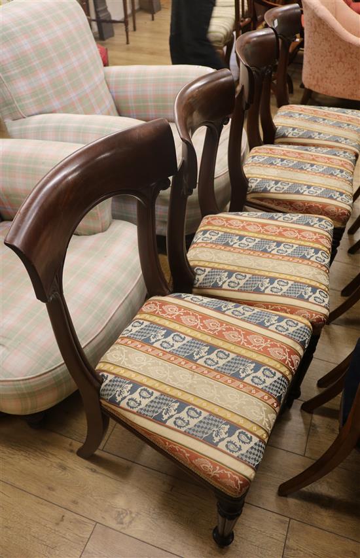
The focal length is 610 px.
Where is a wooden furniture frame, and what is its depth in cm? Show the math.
Location: (57, 229)
Endpoints: (90, 144), (218, 543)
Size in the image = sqrt((218 - 90)**2 + (543 - 144)**2) = 419 px
Physical size ~ 85.5 cm
Distance = focal length * physical size / size in the image = 610 * 85.5 / 419 = 124.5 cm
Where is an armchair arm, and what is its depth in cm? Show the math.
Location: (148, 88)
Endpoints: (112, 95), (213, 70)
Size in the image = sqrt((213 - 112)**2 + (95 - 70)**2) = 104 px
Physical size ~ 38.7 cm
Distance = focal length * physical size / size in the image = 610 * 38.7 / 104 = 227.0 cm
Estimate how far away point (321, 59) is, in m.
2.81
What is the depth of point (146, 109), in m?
2.31
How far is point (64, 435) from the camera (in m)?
1.68
